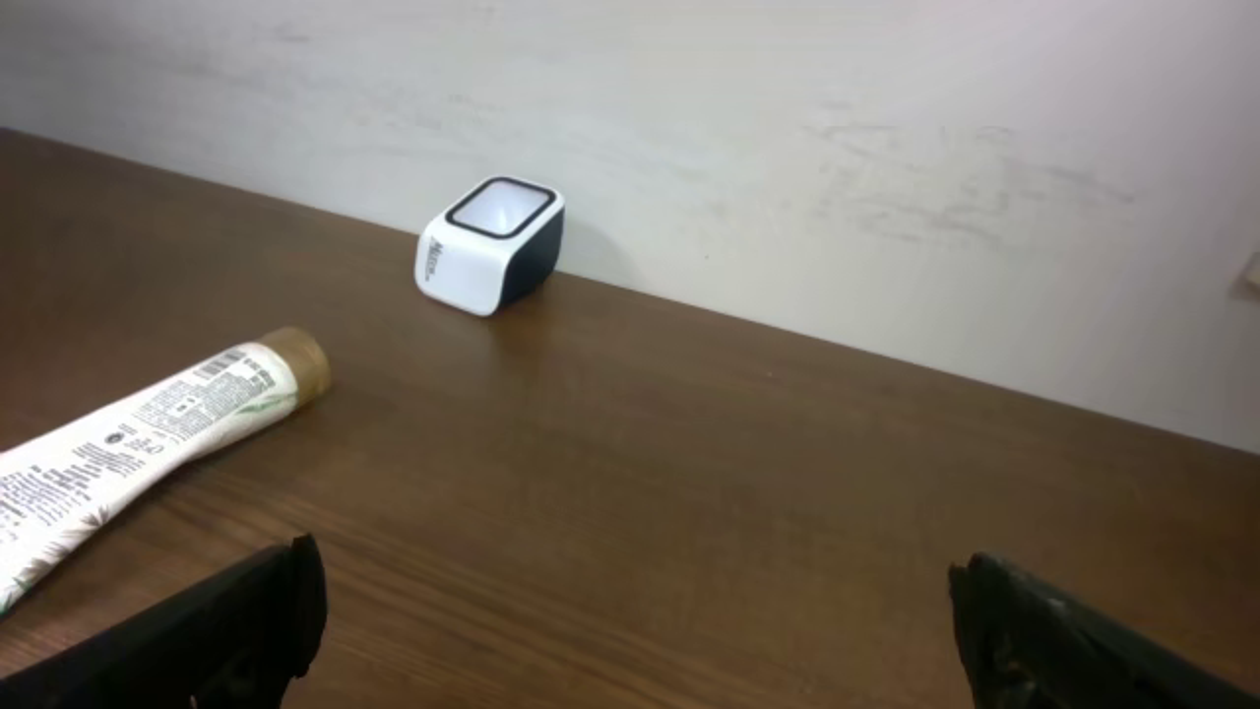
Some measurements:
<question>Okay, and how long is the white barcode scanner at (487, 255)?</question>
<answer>0.146 meters.</answer>
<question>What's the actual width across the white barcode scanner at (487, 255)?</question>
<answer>0.101 meters.</answer>
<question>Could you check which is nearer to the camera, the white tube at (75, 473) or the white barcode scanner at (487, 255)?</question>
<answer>The white tube.</answer>
